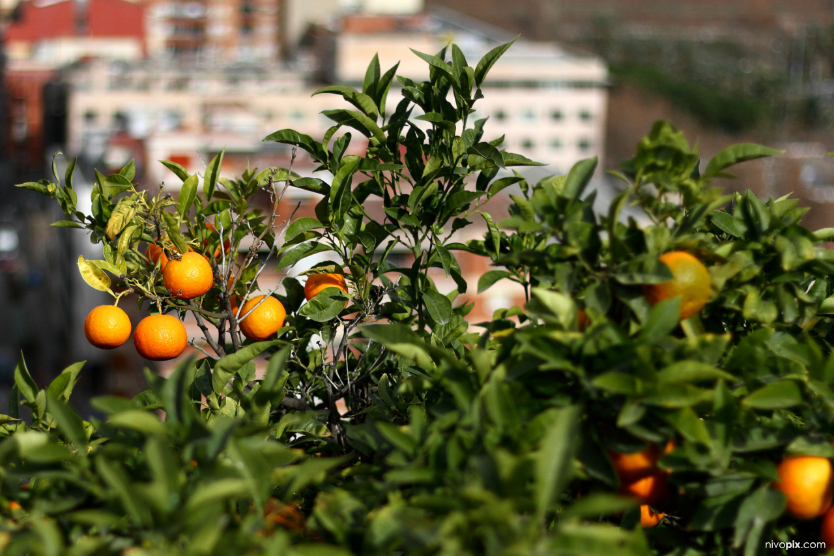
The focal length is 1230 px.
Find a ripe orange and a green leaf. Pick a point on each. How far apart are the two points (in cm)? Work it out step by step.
Ripe orange: pixel (681, 283), depth: about 119.2 cm
Green leaf: pixel (556, 457), depth: about 106.3 cm
Difference in the image plane: about 20.2 cm
Depth difference = 119.2 - 106.3 = 12.9 cm
Distance = sqrt(difference in the image plane^2 + depth difference^2) = sqrt(20.2^2 + 12.9^2) = 24.0 cm
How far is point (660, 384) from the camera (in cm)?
113.7
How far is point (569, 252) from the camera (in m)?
1.22
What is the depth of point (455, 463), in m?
1.12
